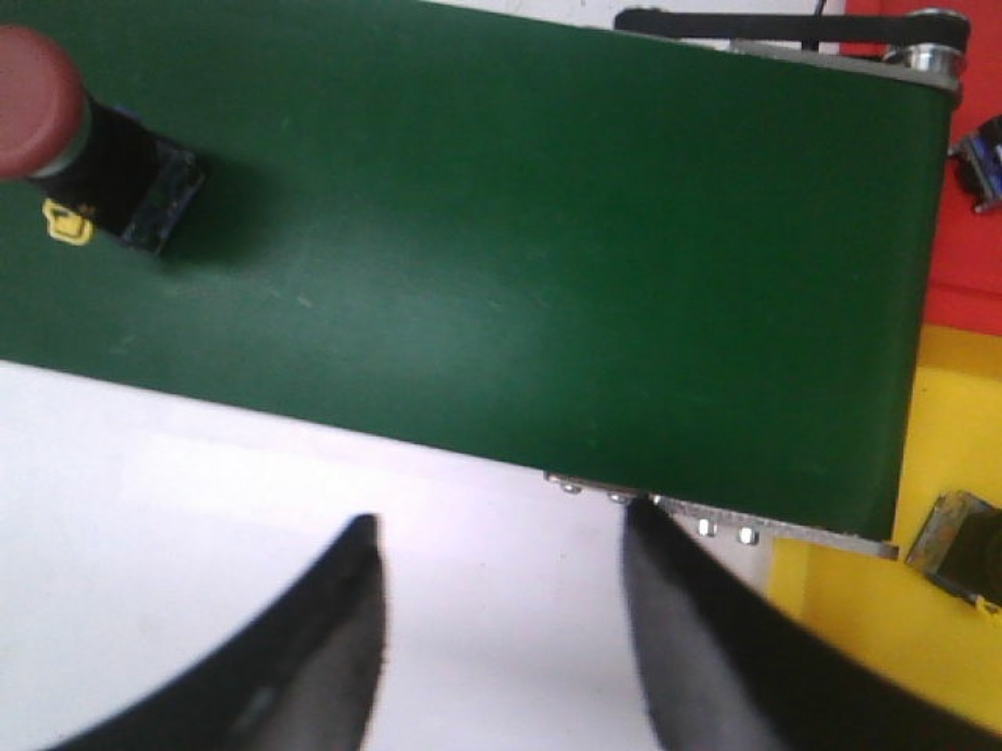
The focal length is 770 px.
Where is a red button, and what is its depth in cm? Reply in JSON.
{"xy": [43, 97], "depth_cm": 18.9}
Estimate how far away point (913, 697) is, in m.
0.068
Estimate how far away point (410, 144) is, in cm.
26.2
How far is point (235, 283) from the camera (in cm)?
25.8
